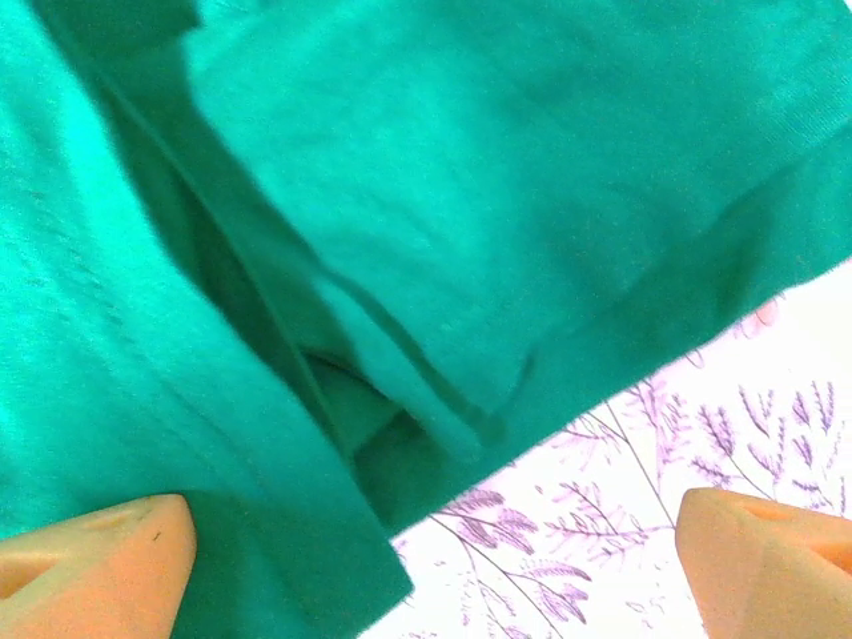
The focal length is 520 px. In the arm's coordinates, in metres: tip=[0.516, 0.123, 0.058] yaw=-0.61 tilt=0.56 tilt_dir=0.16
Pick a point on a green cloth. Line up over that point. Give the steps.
Green cloth: at (333, 249)
Where the gripper would land: (375, 462)
Offset right in the picture ≈ -0.011 m
Offset up in the picture ≈ 0.050 m
Picture right, in the arm's axes = (cos(yaw), sin(yaw)) = (cos(-0.61), sin(-0.61)) = (0.820, -0.573)
Picture up, in the arm's axes = (-sin(yaw), cos(yaw)) = (0.573, 0.820)
Move = offset right · picture right + offset up · picture up = -0.011 · (0.820, -0.573) + 0.050 · (0.573, 0.820) = (0.020, 0.047) m
New position = tip + move = (0.516, 0.123) + (0.020, 0.047) = (0.536, 0.170) m
Distance to move = √(0.020² + 0.047²) = 0.051 m
Lined up already (within 0.02 m)? 0.051 ≥ 0.02, so no
